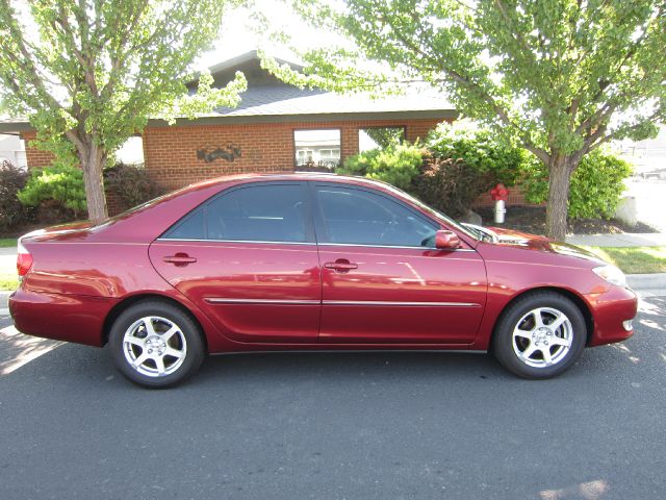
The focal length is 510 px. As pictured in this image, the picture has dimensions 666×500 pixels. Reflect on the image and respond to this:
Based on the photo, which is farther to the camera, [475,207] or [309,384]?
[475,207]

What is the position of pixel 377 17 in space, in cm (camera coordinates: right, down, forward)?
(55, -291, 633)

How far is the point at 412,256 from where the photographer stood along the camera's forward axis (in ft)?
12.0

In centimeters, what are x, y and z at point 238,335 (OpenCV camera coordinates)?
(-70, 63, 374)

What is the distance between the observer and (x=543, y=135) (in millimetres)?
6758

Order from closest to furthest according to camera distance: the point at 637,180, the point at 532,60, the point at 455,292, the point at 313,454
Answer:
the point at 313,454, the point at 455,292, the point at 532,60, the point at 637,180

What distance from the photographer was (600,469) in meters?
2.73

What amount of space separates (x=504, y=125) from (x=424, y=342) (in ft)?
14.2

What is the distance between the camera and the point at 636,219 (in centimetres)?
1101

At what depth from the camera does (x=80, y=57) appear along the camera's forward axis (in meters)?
6.00

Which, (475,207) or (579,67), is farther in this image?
(475,207)

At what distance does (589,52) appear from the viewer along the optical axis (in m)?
6.00

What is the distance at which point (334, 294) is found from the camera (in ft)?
12.0

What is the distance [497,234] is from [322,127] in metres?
8.79

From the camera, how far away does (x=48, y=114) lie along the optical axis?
590 cm

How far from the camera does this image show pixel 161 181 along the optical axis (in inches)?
492

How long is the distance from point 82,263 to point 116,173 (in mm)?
8453

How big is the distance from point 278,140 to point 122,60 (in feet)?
21.0

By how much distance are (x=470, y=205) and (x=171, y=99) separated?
258 inches

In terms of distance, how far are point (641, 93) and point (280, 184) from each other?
15.6 feet

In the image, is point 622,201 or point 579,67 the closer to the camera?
point 579,67

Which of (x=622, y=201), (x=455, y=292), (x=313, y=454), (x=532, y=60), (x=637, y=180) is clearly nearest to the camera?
(x=313, y=454)

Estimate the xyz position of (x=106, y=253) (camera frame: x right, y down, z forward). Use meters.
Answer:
(-1.63, 0.03, 3.64)
